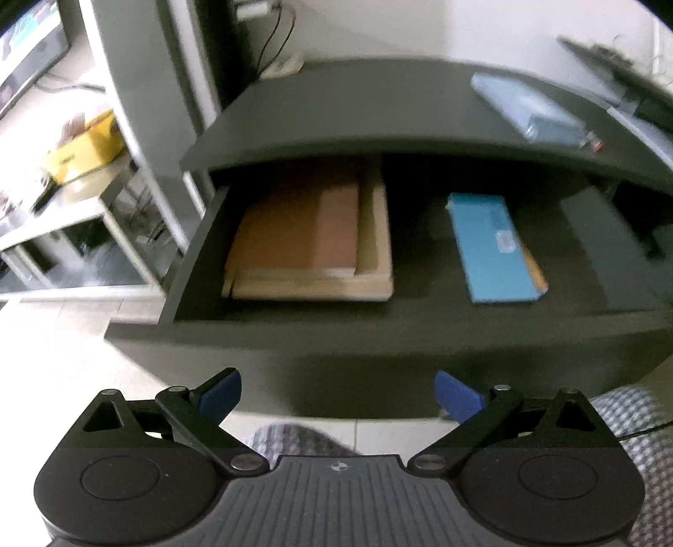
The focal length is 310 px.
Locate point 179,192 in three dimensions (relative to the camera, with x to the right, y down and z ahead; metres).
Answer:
(-0.371, -0.240, 0.630)

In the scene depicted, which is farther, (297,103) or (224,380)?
(297,103)

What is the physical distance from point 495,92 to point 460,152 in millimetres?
153

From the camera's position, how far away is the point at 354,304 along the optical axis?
0.332 meters

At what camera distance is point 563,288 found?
12.43 inches

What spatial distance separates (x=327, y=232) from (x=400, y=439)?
0.509m

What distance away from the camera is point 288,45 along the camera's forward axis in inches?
21.21

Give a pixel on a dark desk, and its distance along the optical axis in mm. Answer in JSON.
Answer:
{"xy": [358, 105], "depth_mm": 340}

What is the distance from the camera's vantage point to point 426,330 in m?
0.161

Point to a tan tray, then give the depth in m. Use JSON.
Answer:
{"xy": [374, 248], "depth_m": 0.345}

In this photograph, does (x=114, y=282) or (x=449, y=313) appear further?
(x=114, y=282)

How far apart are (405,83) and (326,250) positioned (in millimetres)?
312

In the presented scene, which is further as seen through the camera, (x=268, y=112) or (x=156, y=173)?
(x=156, y=173)

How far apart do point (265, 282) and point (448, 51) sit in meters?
0.652

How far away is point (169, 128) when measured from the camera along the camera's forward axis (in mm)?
504

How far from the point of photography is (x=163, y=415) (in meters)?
0.081

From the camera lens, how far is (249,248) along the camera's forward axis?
0.346 meters

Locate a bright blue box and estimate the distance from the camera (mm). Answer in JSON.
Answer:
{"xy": [488, 248], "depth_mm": 352}

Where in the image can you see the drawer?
(421, 333)

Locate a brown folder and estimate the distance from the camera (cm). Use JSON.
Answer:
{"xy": [295, 227], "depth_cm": 36.0}

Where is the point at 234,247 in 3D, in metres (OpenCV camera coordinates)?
(-0.122, -0.058, 0.349)

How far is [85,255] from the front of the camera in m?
0.929

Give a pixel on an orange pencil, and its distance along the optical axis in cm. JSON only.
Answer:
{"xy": [536, 269], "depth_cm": 33.2}
